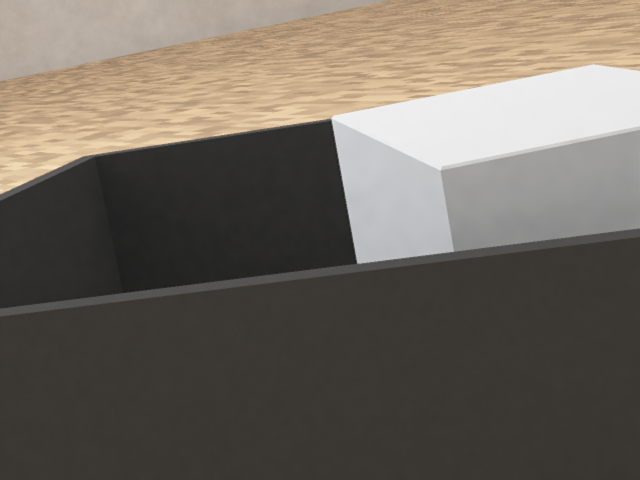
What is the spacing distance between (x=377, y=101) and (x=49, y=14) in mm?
1745

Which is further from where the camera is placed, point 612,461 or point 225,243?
point 225,243

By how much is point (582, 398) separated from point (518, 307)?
24 millimetres

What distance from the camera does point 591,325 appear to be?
329mm

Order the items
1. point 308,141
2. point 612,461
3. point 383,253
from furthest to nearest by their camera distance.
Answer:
point 308,141 → point 383,253 → point 612,461

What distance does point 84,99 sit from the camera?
208.6cm

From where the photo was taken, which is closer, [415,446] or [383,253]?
[415,446]

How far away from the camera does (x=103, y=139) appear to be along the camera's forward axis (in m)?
1.504

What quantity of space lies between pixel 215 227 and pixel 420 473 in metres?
0.322

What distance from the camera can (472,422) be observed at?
340mm

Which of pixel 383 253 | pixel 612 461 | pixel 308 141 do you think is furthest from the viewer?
pixel 308 141

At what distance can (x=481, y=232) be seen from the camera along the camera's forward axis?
386 mm

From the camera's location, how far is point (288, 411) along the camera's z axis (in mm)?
350

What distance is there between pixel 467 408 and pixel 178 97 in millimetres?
1525

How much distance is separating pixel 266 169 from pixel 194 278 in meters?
0.058

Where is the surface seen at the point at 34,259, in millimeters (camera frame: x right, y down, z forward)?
(-109, 7, 593)

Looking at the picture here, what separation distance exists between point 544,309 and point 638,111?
4.08 inches

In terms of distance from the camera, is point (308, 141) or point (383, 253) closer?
point (383, 253)

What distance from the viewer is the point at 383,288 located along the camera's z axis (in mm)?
338

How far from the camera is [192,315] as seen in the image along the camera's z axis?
35.0cm

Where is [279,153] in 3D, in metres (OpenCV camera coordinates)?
(-0.017, -0.036, 0.642)

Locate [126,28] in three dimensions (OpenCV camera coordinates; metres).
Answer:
(-0.384, -0.420, 3.094)

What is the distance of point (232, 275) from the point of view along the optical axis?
25.95 inches
